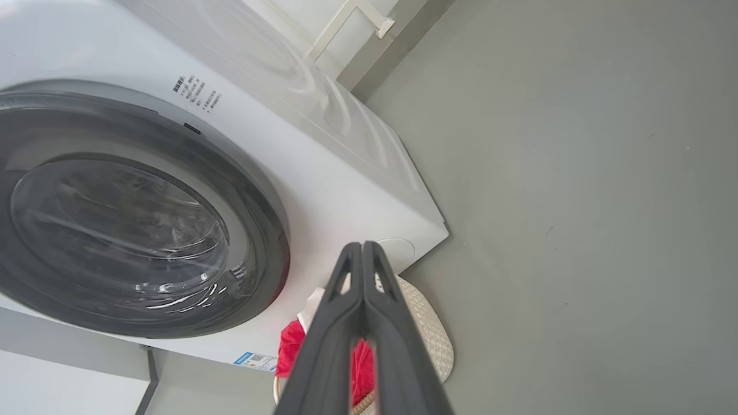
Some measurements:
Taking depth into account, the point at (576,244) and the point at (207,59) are 49.8 cm apart.
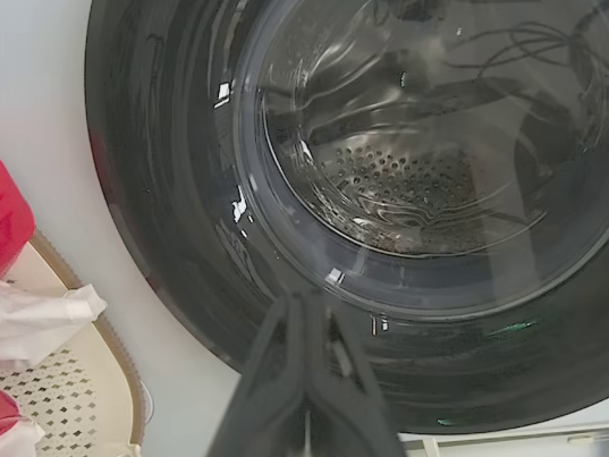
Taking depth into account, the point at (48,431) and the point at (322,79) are 39.4 cm apart.
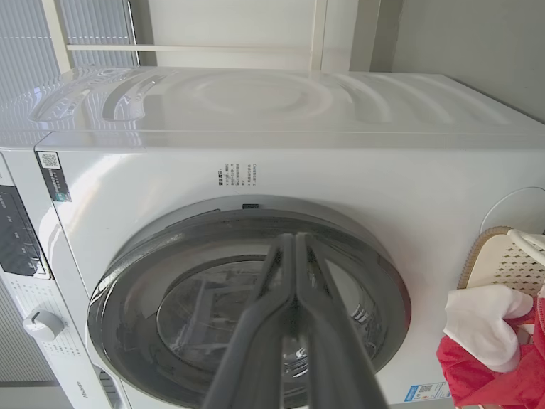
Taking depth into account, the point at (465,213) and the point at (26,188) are 52.8 cm apart.
